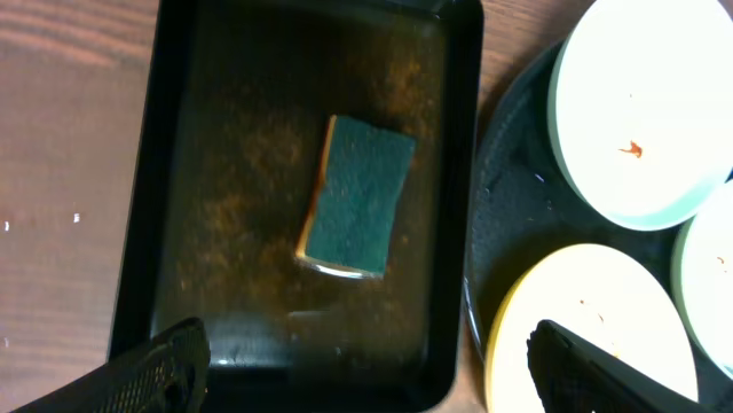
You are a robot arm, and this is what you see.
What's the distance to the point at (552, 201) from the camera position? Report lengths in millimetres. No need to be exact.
286
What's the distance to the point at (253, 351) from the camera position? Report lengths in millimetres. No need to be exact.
228
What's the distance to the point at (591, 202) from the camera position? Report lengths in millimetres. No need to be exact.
266
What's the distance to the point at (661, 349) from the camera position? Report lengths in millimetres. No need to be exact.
289
